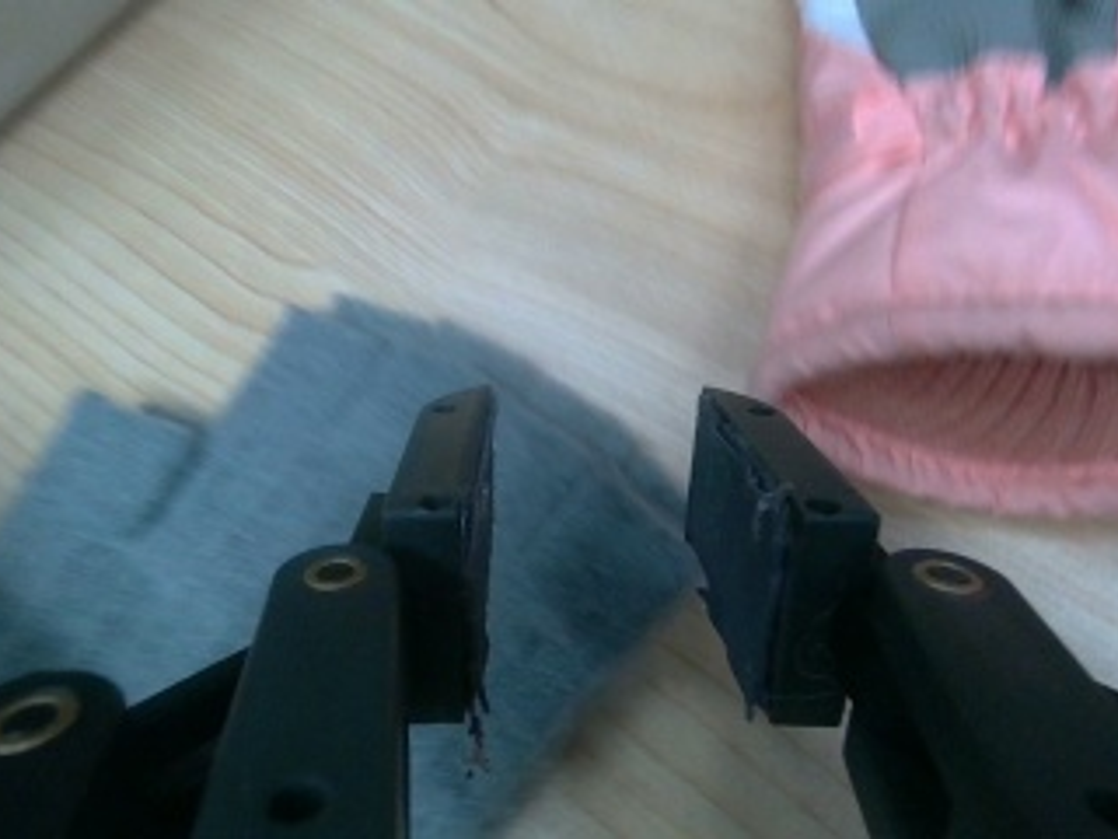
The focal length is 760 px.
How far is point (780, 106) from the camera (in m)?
0.176
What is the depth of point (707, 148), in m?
0.174
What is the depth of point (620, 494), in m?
0.129
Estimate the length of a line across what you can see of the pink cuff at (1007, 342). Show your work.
Physical size ~ 7.5 cm
Edge pixels: (1007, 57), (1007, 512)
Size in pixels = 512 - 57 = 455 px
